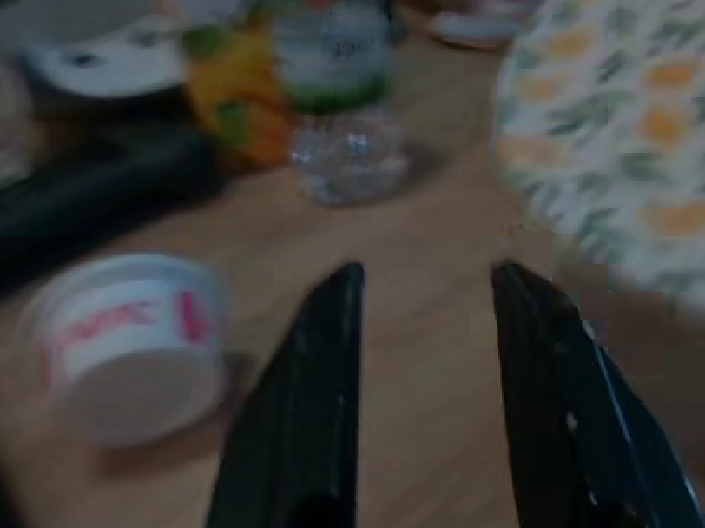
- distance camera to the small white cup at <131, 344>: 228 mm.
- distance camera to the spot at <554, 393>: 78 mm.
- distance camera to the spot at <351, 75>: 337 mm.
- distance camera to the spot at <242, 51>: 360 mm.
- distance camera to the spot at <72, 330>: 235 mm.
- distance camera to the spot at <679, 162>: 179 mm.
